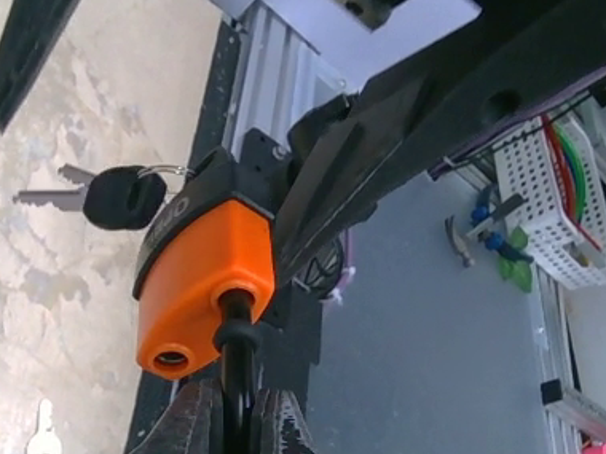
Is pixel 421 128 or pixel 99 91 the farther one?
pixel 99 91

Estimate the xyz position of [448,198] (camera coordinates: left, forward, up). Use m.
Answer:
(-0.189, 0.911, 0.036)

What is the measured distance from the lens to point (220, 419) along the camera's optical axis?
0.118m

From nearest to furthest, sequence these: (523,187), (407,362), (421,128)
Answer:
(421,128) < (407,362) < (523,187)

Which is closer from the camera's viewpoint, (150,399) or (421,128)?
(421,128)

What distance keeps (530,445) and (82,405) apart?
1.831ft

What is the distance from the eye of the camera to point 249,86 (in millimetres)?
710

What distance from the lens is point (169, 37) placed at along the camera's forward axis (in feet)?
2.162

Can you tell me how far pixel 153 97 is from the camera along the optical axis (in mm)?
605

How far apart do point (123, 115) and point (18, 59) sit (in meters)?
0.415

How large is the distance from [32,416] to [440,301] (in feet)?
1.633

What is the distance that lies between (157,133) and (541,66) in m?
0.464

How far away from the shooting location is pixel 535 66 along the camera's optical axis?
6.38 inches

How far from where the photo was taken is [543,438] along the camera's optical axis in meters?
0.810

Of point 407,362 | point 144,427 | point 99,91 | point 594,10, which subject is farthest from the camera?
point 407,362

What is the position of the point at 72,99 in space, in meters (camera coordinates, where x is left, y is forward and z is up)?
(0.180, 0.537, 0.098)

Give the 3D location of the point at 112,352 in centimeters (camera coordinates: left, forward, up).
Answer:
(13.0, 45.9, -8.6)

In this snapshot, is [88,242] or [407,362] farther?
[407,362]

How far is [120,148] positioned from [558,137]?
0.832m

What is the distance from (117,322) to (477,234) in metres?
0.558

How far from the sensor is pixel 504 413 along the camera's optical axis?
773 millimetres

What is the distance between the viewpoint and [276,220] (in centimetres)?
19.4

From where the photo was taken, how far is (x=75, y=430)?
1.357 feet
